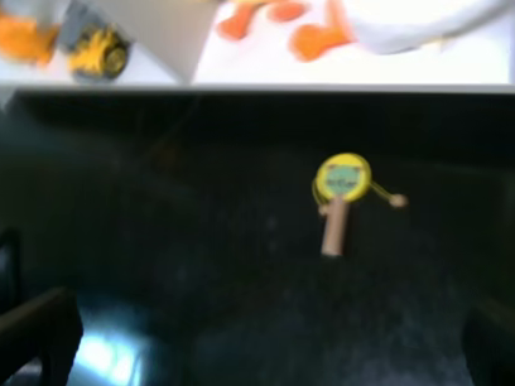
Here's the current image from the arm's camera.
Would you say the rattle drum @ column 340, row 201 is less than 20 cm from the gripper's fingertips?

No

